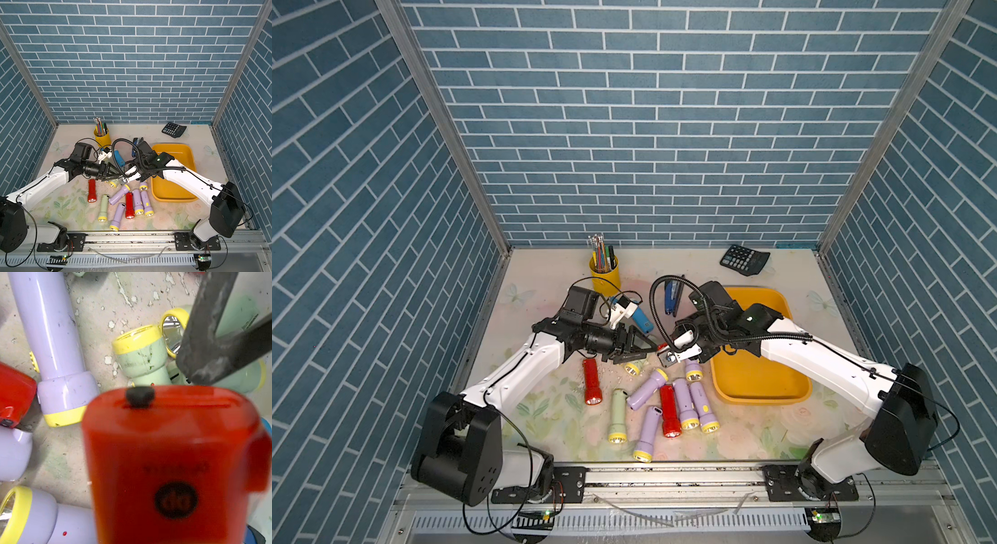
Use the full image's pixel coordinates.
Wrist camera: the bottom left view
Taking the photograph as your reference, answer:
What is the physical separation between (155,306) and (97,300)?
0.063 m

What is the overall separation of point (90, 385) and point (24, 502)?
9.6 cm

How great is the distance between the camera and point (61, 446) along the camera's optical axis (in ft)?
0.777

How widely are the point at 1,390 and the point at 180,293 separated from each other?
20.4 centimetres

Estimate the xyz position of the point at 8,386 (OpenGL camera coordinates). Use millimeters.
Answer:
(-88, 13, -184)

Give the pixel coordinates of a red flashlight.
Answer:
(172, 490)

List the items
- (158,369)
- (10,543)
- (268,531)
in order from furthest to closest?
(268,531) > (158,369) > (10,543)

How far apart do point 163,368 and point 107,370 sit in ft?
0.182

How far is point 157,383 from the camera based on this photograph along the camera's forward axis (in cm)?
23.0

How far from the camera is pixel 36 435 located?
0.226 m

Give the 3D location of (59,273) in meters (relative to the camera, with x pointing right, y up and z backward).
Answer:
(-0.055, 0.093, -0.190)

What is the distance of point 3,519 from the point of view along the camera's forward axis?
0.197m

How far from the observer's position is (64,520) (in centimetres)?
21.1

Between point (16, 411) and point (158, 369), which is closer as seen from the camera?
point (16, 411)

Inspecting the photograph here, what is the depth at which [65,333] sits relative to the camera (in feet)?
0.632

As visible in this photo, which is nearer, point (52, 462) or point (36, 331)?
point (36, 331)

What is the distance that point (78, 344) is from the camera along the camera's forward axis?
201 millimetres

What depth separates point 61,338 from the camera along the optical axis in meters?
0.191
